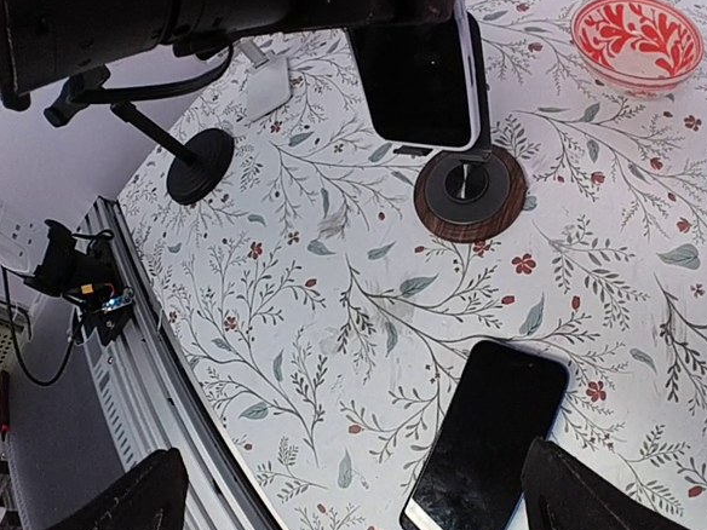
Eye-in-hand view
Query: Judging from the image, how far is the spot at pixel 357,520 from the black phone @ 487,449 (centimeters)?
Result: Roughly 11.1 centimeters
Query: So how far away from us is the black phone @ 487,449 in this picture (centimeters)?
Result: Roughly 24.1 centimeters
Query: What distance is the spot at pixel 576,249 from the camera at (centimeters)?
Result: Roughly 26.8 centimeters
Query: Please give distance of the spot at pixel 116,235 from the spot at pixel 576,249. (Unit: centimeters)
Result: Roughly 59.9 centimeters
